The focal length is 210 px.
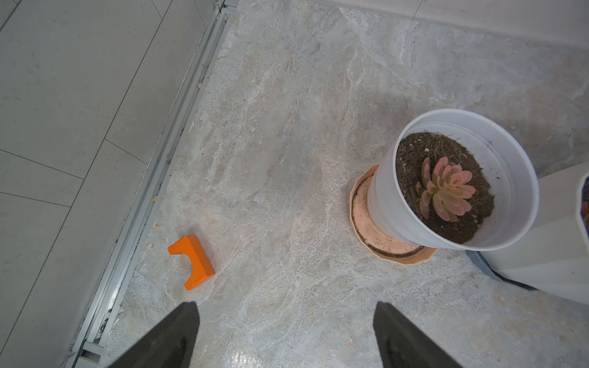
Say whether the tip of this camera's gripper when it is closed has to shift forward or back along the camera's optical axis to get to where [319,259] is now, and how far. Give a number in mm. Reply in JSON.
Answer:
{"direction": "forward", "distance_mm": 195}

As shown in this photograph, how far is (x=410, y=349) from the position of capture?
65mm

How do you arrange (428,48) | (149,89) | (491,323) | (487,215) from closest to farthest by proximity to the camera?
(487,215) → (491,323) → (149,89) → (428,48)

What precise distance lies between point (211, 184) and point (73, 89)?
7.22 inches

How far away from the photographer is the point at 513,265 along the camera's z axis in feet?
0.766

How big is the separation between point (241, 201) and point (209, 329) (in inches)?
6.45

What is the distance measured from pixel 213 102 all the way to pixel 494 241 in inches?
15.84

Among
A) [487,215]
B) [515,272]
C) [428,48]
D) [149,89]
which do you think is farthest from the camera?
[428,48]

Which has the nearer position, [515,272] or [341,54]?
[515,272]

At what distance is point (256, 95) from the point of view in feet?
1.170

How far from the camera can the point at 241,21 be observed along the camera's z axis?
1.306ft

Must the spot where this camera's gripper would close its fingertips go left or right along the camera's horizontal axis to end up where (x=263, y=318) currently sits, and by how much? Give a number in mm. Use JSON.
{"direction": "left", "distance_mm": 30}

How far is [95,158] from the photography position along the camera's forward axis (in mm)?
279

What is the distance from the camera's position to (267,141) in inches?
13.19

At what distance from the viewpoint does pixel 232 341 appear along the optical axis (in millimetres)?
266

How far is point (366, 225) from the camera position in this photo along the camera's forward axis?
0.297 metres

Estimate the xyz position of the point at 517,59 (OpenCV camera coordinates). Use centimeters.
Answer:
(40.9, -22.3, 36.5)

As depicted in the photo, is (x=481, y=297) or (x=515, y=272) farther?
(x=481, y=297)

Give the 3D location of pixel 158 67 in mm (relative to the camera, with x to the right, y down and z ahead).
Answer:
(-214, -198, 345)

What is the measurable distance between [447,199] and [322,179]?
0.156 meters

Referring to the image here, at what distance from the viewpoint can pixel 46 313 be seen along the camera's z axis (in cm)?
25.9

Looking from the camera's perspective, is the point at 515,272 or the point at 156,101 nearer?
the point at 515,272

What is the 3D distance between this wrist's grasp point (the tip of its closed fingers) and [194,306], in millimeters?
42

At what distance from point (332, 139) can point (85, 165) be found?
346 mm

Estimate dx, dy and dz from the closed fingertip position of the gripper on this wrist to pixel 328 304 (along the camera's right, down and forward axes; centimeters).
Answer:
(5.7, 9.0, 18.1)

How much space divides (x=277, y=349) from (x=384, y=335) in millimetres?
231

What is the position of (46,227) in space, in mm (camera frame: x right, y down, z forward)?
(-282, 37, 241)
